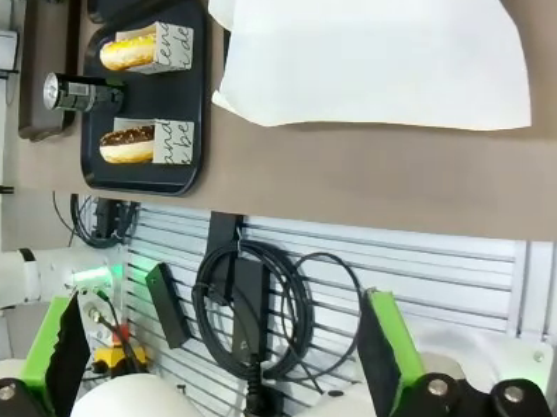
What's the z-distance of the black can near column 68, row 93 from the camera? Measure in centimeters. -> 69.1
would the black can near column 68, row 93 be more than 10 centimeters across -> no
